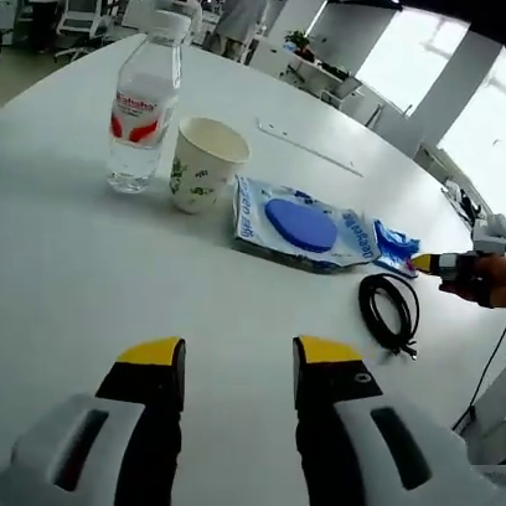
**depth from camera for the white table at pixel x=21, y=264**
15.6cm.

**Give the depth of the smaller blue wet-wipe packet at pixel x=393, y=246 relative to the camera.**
38.3cm.

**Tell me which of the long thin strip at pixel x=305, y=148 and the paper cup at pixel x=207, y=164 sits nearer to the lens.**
The paper cup.

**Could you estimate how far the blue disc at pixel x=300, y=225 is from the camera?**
31.6cm.

